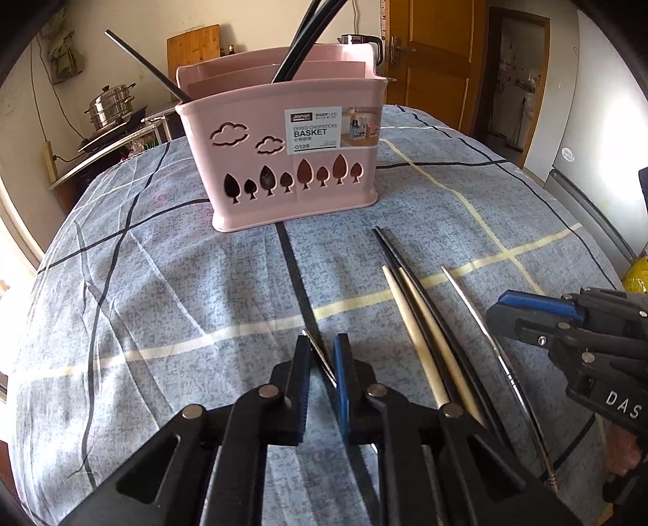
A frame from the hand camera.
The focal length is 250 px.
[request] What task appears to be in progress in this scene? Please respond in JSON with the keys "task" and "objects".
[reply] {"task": "sorting chopsticks or placing them in a basket", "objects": ["chopsticks", "pink basket"]}
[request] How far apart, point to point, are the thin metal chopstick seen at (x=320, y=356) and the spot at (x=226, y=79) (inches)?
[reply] ~7.9 in
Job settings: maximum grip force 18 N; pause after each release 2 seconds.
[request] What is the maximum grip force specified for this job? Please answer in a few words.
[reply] 18 N
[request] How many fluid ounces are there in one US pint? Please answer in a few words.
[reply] 16 fluid ounces
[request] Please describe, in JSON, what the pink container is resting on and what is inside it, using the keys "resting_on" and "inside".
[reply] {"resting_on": "table covered with a grey-blue patterned cloth", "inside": "black sticks"}
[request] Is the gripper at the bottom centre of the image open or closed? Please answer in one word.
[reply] Open
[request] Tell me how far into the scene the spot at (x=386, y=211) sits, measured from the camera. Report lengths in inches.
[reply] ~7.7 in
